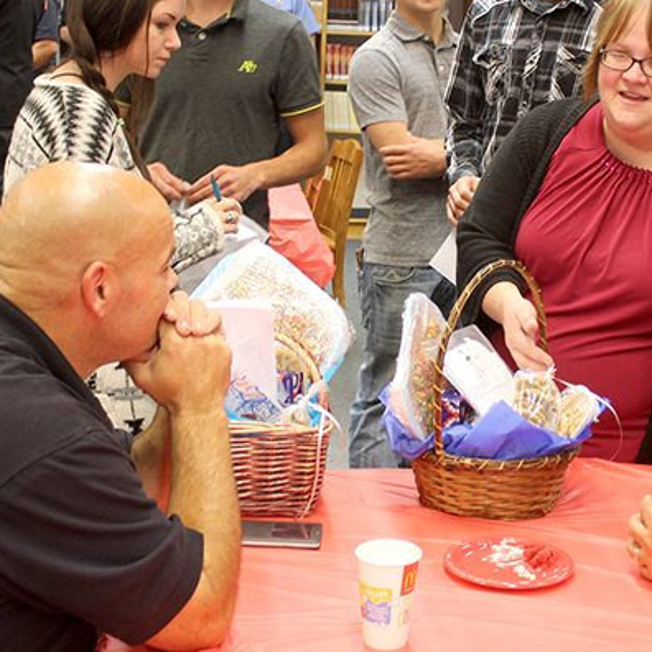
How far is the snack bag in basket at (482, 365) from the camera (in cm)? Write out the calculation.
Opposite edges: (455, 331), (510, 406)
Physical span: about 14.7 cm
Apparent span = sqrt((510 - 455)^2 + (406 - 331)^2) = 93 px
Focal length: about 960 px
Depth = focal length * physical span / apparent span = 960 * 14.7 / 93 = 151.7 cm
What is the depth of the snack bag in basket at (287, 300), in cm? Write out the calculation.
Opposite edges: (217, 263), (349, 345)
Physical span: about 25.3 cm
Apparent span = sqrt((349 - 217)^2 + (345 - 263)^2) = 155 px
Depth = focal length * physical span / apparent span = 960 * 25.3 / 155 = 156.7 cm
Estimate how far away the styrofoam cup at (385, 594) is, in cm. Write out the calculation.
Opposite edges: (387, 538), (397, 648)
Physical span: about 12.3 cm
Apparent span = sqrt((397 - 387)^2 + (648 - 538)^2) = 110 px
Depth = focal length * physical span / apparent span = 960 * 12.3 / 110 = 107.3 cm
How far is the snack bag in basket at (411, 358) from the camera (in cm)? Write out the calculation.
Opposite edges: (424, 294), (406, 428)
Physical span: about 20.6 cm
Apparent span = sqrt((424 - 406)^2 + (428 - 294)^2) = 135 px
Depth = focal length * physical span / apparent span = 960 * 20.6 / 135 = 146.5 cm
